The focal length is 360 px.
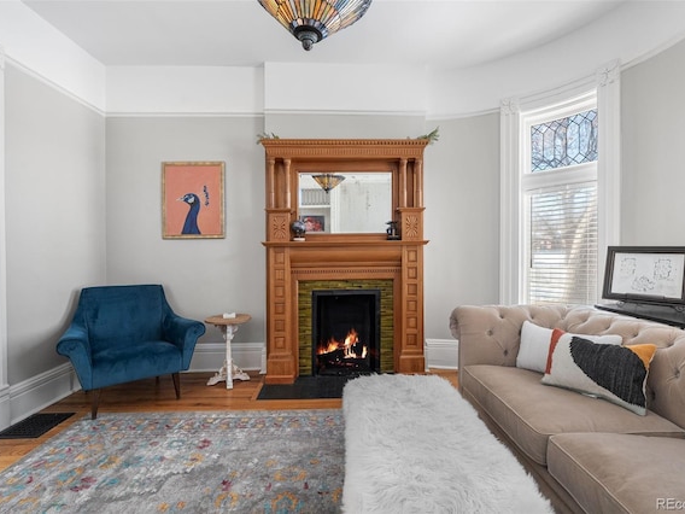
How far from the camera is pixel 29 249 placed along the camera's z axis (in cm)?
274

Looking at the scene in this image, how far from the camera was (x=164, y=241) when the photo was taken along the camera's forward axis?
3.64m

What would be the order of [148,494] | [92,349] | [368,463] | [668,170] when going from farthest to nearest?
[92,349], [668,170], [148,494], [368,463]

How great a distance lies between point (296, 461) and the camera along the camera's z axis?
6.69ft

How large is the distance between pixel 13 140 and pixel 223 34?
5.87 feet

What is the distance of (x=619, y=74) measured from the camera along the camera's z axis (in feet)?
8.95

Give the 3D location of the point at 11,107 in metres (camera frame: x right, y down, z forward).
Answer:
(-2.37, -1.07, 2.60)

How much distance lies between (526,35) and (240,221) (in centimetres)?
311

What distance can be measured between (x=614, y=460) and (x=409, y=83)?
3.37m

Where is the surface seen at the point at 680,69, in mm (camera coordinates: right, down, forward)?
(2245, -1244, 2330)

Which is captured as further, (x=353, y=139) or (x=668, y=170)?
(x=353, y=139)

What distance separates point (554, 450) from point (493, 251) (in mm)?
2401

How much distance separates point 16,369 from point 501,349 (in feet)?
11.3

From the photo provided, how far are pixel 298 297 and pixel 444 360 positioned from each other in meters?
1.64

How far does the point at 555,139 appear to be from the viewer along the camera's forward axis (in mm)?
3282

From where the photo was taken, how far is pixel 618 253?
2484mm

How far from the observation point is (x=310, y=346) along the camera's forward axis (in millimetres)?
3492

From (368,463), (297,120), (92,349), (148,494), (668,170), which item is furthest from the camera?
(297,120)

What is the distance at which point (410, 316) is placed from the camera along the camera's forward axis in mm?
3396

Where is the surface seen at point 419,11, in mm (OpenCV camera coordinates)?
(594, -1901, 2756)

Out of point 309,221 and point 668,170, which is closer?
point 668,170

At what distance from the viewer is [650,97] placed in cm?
252

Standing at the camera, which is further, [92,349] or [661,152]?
[92,349]
